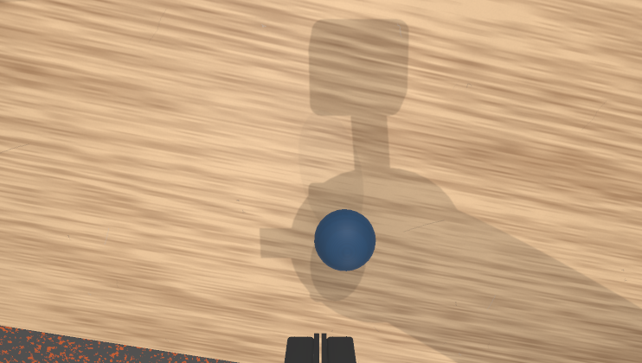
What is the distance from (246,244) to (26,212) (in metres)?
0.121

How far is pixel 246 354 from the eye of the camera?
0.215 meters

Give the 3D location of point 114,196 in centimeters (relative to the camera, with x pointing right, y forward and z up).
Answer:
(-11.2, 19.2, -0.8)

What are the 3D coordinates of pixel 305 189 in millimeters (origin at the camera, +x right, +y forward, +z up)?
(-8, 192, -5)

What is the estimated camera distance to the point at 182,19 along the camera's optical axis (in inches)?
6.80

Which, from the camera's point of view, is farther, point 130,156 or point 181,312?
point 181,312

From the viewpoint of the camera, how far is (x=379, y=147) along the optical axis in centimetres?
18.7

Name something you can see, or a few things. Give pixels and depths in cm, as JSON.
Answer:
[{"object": "ball", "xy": [344, 239], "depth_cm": 16.6}]

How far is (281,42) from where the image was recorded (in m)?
0.175

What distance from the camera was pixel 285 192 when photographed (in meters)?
0.192

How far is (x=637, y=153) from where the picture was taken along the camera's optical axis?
0.188 metres

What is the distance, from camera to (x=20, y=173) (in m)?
0.189

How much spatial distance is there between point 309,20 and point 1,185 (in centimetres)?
18.6

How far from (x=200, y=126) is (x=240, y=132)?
0.021 meters

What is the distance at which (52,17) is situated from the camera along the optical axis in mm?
172

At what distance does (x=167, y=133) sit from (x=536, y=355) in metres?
0.254
